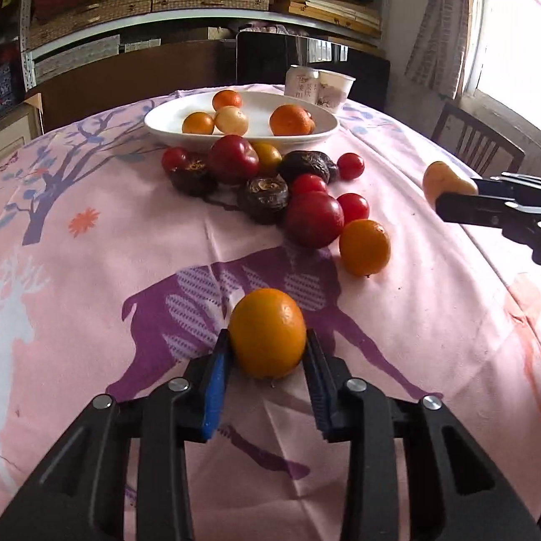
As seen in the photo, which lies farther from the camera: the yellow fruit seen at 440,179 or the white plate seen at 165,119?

the white plate

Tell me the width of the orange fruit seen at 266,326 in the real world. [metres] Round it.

roughly 0.03 metres

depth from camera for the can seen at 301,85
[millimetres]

roughly 369 millimetres

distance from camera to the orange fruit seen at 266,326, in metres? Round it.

roughly 0.10 metres

